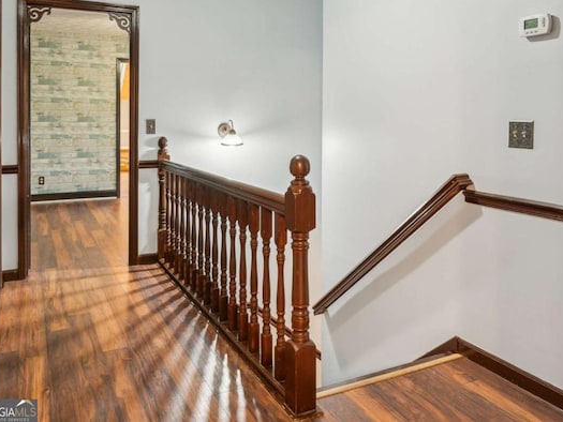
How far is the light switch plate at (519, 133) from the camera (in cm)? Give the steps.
Edges: (521, 120), (521, 148)
Physical span: about 11.4 cm
Span in pixels = 148 - 120 = 28 px
Focal length: about 550 px
Distance = focal length * physical span / span in pixels = 550 * 11.4 / 28 = 223.9 cm
